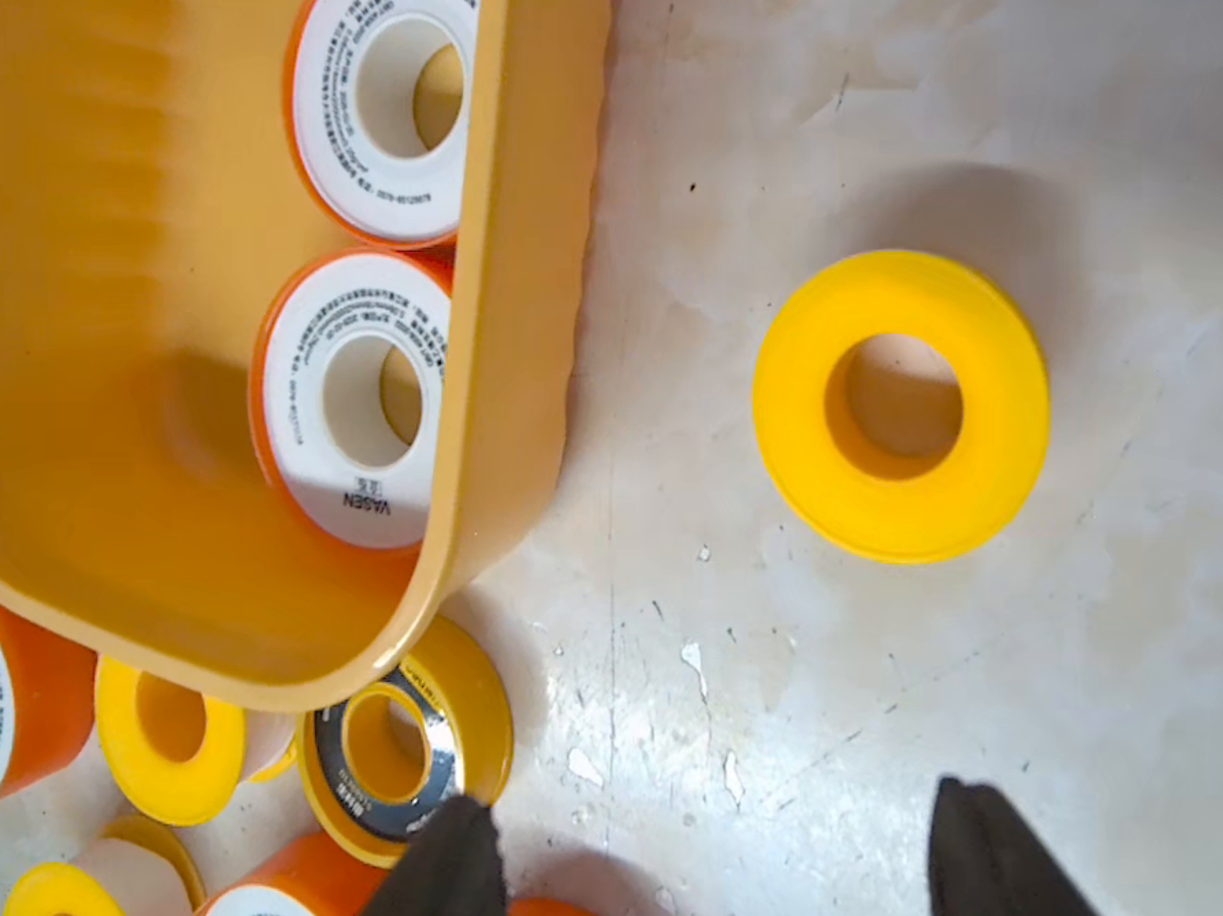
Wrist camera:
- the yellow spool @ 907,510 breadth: 0.06 meters
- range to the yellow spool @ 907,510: 0.18 meters
